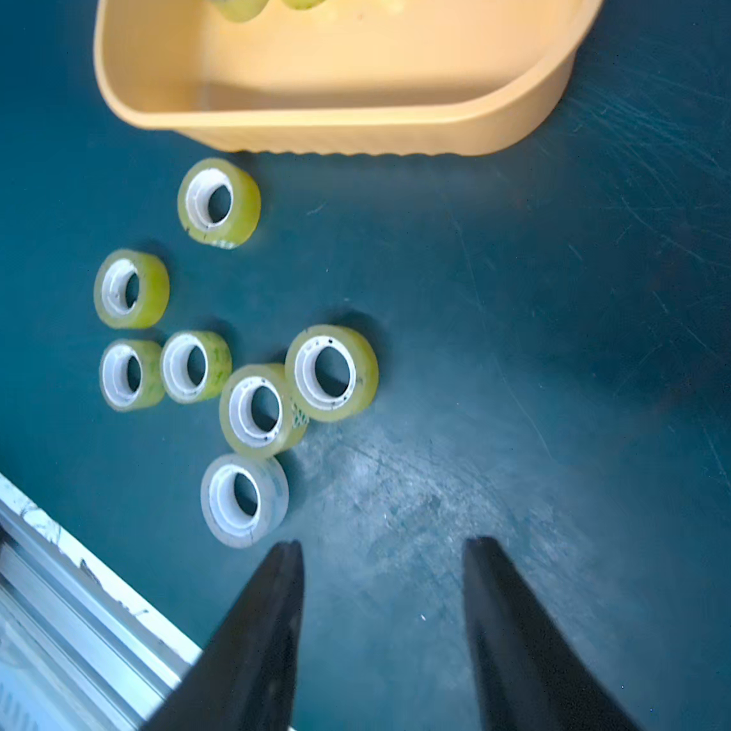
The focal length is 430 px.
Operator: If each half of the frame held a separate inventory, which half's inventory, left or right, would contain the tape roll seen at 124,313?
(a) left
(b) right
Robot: a
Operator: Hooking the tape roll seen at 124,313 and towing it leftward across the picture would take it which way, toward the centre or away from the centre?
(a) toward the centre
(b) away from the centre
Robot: b
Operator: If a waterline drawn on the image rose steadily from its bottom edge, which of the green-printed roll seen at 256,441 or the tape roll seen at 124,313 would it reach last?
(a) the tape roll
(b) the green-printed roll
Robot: a
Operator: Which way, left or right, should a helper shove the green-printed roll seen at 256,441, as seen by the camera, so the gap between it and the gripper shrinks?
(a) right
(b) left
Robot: a
